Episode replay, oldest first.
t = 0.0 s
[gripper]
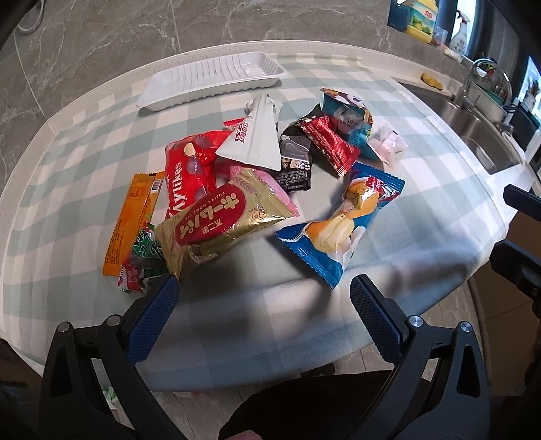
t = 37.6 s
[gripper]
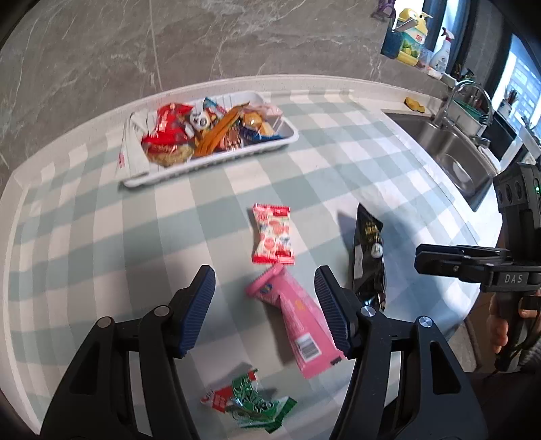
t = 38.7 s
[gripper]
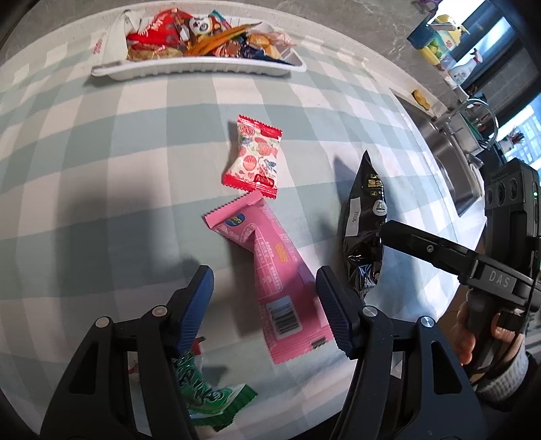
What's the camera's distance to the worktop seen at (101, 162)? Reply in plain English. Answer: Close to 0.134 m.
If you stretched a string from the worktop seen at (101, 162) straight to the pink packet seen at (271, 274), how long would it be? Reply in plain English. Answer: Best guess: 0.165 m.
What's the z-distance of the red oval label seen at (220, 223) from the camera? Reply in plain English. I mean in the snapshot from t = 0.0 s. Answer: Roughly 0.124 m from the viewpoint.
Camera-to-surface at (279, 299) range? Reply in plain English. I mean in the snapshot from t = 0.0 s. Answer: Looks like 0.151 m.
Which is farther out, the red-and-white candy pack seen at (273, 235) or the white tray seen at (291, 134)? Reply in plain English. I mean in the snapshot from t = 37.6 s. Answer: Probably the white tray.
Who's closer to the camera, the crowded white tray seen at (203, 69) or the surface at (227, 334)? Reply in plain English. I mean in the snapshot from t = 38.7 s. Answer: Should be the surface at (227, 334).
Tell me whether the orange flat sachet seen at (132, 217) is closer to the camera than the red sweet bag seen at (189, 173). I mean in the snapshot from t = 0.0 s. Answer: No
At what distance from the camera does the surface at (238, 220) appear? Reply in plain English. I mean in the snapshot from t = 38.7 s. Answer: I'd estimate 0.142 m.
